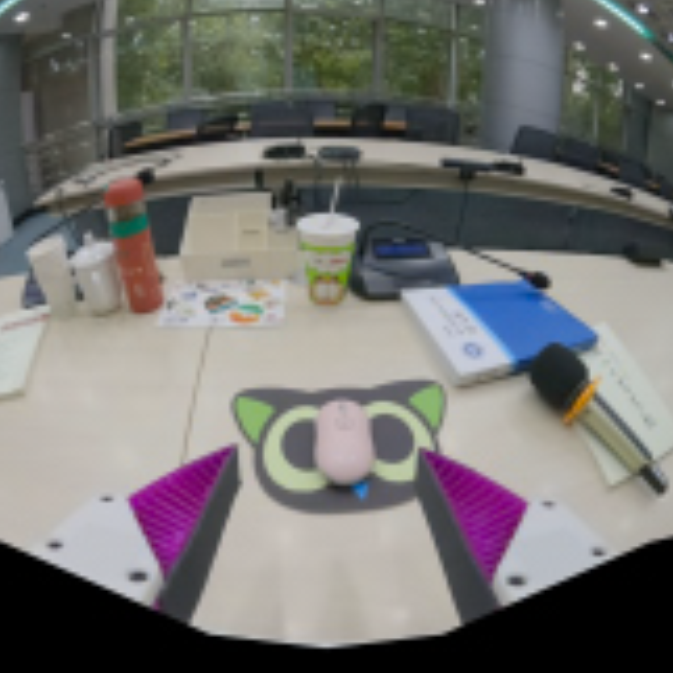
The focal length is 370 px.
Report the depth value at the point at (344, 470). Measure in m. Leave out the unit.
0.324
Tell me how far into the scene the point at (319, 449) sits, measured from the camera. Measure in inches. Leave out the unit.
13.5
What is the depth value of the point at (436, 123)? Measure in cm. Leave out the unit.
275.4
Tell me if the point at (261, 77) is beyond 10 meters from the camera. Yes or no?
No
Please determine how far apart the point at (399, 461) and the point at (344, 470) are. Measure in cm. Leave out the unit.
6.9
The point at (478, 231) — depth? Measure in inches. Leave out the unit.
86.9
